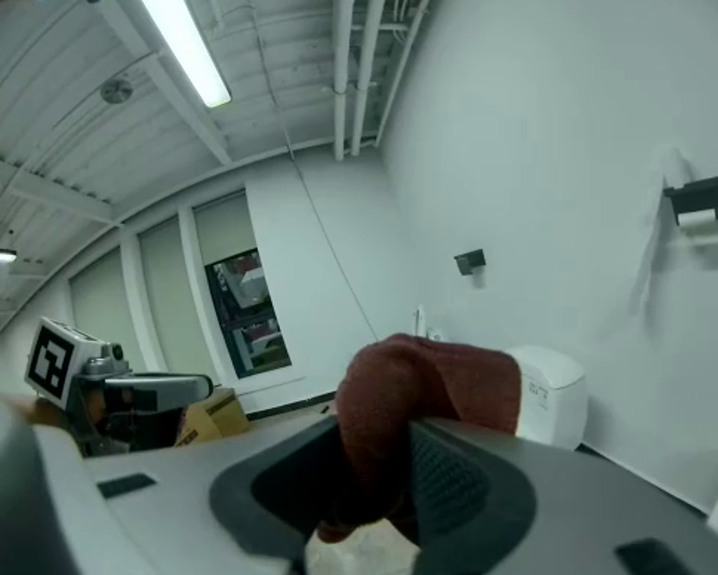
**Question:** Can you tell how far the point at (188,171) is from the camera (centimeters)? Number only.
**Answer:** 204.7

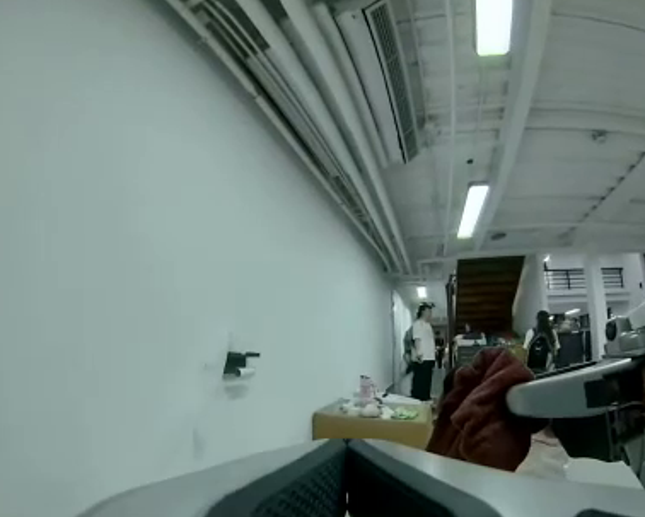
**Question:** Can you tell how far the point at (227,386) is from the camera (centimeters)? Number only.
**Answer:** 102.2

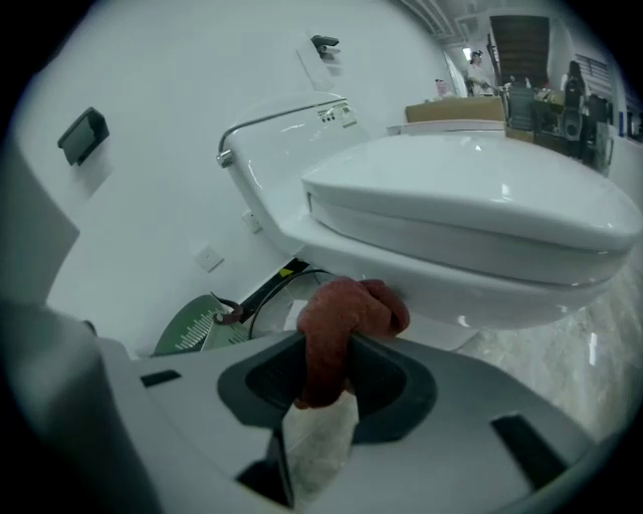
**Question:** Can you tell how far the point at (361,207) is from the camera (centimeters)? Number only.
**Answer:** 11.1

